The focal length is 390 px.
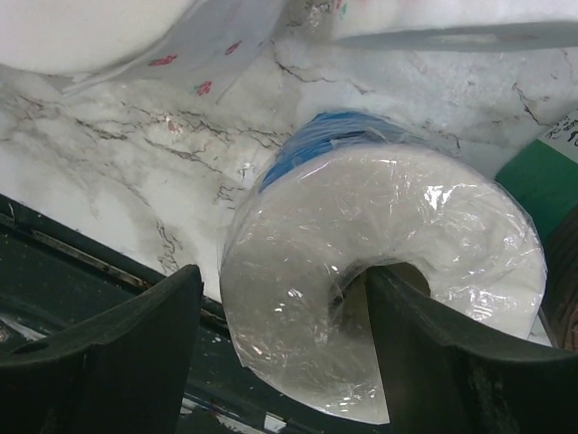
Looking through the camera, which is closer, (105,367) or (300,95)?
(105,367)

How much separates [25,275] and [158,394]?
0.708ft

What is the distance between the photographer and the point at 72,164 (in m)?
0.235

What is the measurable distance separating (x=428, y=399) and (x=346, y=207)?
0.195 feet

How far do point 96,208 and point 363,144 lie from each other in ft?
0.622

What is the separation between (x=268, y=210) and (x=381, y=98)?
4.71 inches

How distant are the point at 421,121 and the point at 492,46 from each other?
0.048 meters

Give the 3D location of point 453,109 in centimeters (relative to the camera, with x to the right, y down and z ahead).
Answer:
(8.8, -5.7, 20.6)

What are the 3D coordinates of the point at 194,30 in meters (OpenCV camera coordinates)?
(-0.026, -0.052, 0.110)

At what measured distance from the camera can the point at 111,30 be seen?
0.326 feet

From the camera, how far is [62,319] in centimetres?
27.2

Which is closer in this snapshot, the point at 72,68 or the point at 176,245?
the point at 72,68

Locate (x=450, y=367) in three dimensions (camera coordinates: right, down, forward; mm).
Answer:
(27, 26, 65)

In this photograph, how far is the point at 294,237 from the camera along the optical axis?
0.124m

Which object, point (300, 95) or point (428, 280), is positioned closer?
point (428, 280)

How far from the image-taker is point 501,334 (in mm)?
77

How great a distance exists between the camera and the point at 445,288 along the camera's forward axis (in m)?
0.127

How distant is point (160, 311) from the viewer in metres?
0.106

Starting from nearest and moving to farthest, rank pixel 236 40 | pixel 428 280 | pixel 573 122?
pixel 428 280 → pixel 236 40 → pixel 573 122

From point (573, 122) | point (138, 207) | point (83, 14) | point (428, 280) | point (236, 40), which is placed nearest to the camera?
point (83, 14)

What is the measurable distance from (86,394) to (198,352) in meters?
0.216

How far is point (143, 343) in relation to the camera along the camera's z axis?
0.309 ft

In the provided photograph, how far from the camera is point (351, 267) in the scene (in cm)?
12.6
